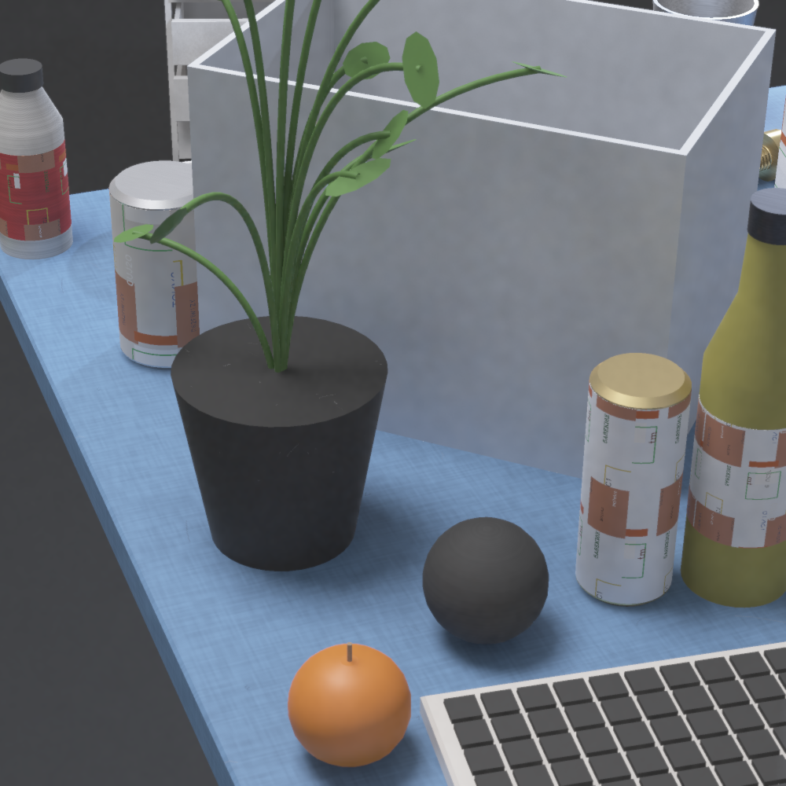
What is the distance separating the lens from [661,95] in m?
1.260

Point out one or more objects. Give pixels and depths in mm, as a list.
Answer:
- bottle (31,167): 1381 mm
- ball (485,580): 1012 mm

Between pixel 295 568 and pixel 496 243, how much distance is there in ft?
0.711

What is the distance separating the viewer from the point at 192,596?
42.73 inches

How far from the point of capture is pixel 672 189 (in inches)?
42.13

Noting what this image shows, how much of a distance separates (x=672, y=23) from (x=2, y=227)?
500 mm

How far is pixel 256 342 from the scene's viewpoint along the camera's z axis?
1109 mm

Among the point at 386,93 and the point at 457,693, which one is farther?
the point at 386,93

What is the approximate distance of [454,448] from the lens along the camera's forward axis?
121.4 centimetres

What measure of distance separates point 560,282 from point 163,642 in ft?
0.983

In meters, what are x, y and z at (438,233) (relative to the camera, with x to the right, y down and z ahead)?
(0.026, -0.092, 1.143)

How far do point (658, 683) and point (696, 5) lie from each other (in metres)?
0.782

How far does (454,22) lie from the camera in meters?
1.293

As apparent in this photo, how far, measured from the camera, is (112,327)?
1.336 meters

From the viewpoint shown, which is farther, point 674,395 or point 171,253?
point 171,253

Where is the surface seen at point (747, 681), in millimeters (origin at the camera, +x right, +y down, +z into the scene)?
(179, 146, 1003)

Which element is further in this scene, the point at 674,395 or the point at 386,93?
the point at 386,93

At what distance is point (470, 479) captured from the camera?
46.67 inches
